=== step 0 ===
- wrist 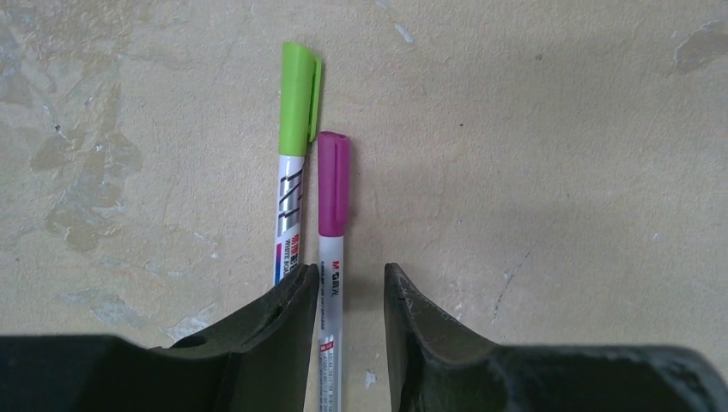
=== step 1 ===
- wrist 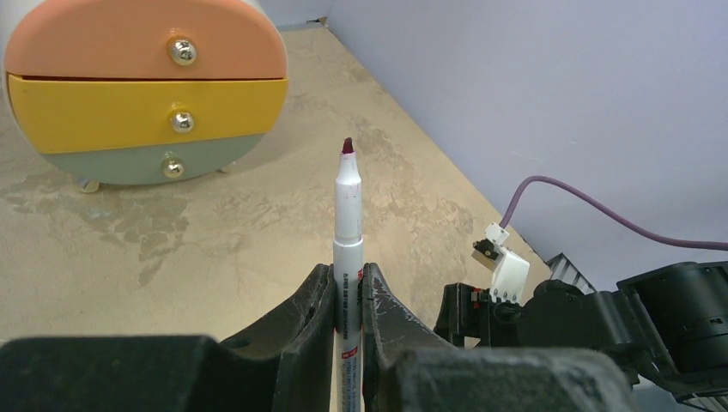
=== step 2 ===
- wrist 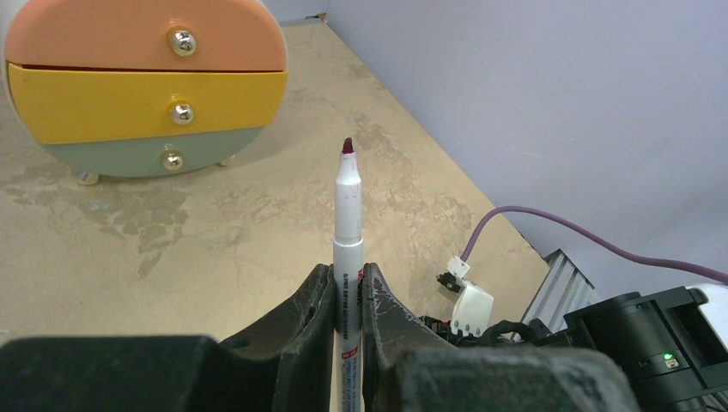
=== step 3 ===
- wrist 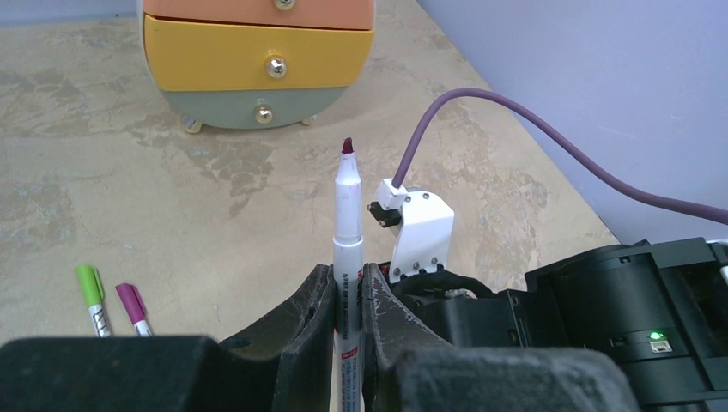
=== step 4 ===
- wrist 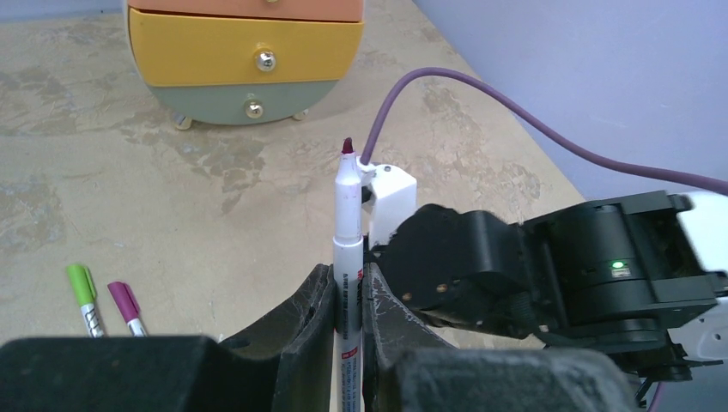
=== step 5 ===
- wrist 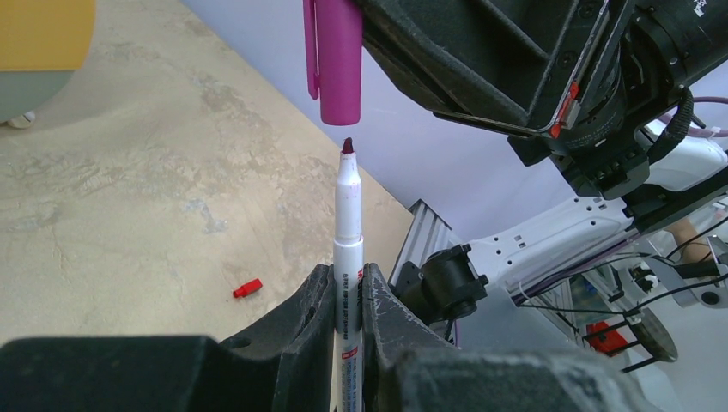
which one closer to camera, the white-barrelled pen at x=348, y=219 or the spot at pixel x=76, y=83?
the white-barrelled pen at x=348, y=219
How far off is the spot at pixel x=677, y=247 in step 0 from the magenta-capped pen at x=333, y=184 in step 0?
approx. 14.7 cm
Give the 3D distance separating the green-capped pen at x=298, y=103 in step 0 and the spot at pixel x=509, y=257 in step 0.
approx. 10.8 cm
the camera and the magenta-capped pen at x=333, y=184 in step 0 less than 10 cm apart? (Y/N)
N
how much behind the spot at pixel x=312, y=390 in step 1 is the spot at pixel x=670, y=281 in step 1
approx. 18.2 cm
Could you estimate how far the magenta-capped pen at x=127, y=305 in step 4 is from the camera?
approx. 34.2 cm
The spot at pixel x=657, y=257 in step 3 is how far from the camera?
approx. 17.4 cm
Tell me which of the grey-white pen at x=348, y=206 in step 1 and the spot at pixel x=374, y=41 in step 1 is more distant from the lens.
the spot at pixel x=374, y=41 in step 1
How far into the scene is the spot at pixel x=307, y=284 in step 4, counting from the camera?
approx. 11.6 cm
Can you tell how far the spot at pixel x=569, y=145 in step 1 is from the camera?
approx. 64.0 cm
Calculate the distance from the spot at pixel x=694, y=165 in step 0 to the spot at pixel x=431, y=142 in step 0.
approx. 10.7 cm
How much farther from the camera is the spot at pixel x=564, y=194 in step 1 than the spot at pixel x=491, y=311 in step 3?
50.5 cm
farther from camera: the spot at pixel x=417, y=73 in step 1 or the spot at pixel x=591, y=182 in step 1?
the spot at pixel x=417, y=73 in step 1
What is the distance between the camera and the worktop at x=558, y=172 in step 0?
approx. 15.1 cm
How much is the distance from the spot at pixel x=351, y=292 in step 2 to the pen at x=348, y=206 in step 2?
approx. 3.1 cm
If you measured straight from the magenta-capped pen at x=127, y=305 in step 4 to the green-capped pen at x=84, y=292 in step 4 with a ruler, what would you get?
approx. 3.8 cm
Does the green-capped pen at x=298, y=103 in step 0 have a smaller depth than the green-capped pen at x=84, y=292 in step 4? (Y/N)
Y
